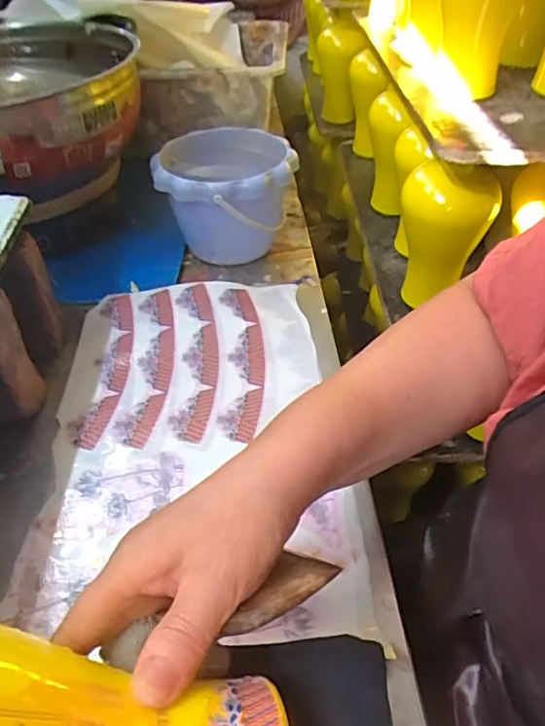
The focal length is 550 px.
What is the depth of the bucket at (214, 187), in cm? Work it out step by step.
Opposite edges: (149, 166), (298, 166)
Actual size ~ 17.4 cm
Size in pixels = 298 - 149 = 149 px
Depth = focal length * actual size / size in pixels = 550 * 17.4 / 149 = 64.2 cm
